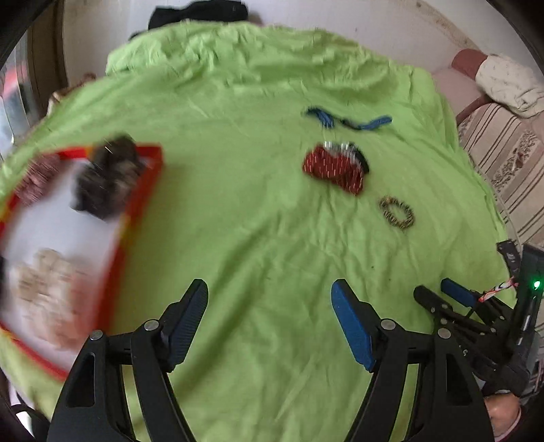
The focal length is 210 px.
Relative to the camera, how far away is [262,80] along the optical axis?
0.419 meters

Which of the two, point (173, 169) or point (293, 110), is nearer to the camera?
point (173, 169)

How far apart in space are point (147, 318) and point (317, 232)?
0.591ft

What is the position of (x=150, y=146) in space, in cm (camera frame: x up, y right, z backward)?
(10.0, -14.8, -21.4)

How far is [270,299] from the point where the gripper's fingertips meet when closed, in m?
0.041

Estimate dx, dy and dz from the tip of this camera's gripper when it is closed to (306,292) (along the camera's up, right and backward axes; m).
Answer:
(-0.022, 0.031, -0.042)

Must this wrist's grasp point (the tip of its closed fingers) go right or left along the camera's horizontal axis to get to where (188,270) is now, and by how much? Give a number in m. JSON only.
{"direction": "left", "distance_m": 0.070}

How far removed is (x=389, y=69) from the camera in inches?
15.73

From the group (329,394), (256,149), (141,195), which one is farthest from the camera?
(256,149)

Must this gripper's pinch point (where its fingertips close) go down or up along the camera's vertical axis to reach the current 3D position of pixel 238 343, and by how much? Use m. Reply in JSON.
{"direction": "down", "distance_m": 0.051}

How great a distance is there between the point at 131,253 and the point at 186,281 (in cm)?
6.3

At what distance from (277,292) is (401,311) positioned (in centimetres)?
13.2

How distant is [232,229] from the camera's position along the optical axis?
0.198 meters

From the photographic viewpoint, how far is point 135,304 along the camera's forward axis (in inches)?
5.36

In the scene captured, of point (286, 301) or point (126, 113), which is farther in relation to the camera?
point (126, 113)

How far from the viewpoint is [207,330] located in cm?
13.6

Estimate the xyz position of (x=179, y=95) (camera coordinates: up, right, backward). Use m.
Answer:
(0.293, -0.202, -0.365)

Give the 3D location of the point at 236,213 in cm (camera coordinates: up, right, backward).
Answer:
(1.4, -3.5, -20.9)

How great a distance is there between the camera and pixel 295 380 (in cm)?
12.4

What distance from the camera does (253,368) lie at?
126mm

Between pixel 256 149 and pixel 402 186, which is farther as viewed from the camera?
pixel 402 186

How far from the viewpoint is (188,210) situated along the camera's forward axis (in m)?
0.202

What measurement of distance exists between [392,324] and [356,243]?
0.155m

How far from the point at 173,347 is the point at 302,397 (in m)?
0.112

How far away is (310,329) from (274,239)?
91mm

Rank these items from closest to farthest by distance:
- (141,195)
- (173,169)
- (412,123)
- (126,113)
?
(141,195), (173,169), (126,113), (412,123)

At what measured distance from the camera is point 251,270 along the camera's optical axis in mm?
177
